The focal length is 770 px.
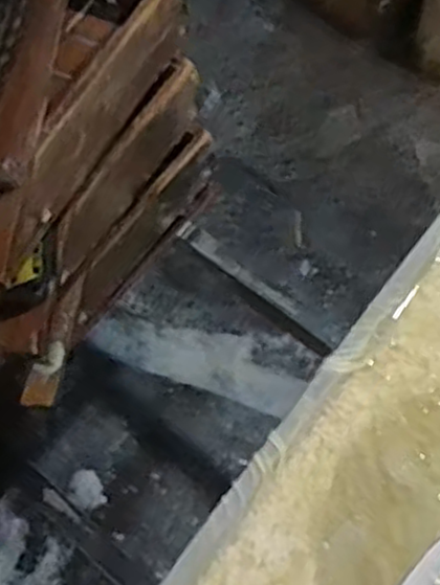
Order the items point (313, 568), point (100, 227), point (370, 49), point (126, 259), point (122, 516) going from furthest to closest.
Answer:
point (370, 49)
point (122, 516)
point (126, 259)
point (100, 227)
point (313, 568)

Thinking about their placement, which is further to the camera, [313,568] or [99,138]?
[99,138]

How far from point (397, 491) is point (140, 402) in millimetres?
880

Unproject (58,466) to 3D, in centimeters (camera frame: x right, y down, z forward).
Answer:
(-29.0, 31.0, 146.2)

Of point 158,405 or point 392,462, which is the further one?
point 158,405

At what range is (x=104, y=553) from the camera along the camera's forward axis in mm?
1407

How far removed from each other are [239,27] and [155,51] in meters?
1.184

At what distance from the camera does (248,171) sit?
1773 millimetres

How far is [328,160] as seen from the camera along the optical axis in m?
1.790

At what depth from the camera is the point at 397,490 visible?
2.170 feet

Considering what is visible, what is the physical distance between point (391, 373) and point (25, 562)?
0.939 meters

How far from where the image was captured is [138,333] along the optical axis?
1.629 m

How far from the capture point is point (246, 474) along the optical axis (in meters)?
0.651

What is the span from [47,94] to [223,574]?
1.441 feet

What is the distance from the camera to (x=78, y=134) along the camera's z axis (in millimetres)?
718

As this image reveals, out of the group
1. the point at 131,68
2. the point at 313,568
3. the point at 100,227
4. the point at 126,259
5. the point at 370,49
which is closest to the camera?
the point at 313,568

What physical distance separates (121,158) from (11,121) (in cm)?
17.9

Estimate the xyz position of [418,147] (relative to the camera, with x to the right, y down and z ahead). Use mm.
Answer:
(469, -344, 1777)

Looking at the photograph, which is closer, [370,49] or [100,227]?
[100,227]

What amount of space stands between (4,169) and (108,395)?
2.959 feet

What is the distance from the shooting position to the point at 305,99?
70.54 inches

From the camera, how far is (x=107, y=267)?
3.082ft

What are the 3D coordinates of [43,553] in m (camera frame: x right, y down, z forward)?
(-0.301, 0.445, 1.410)
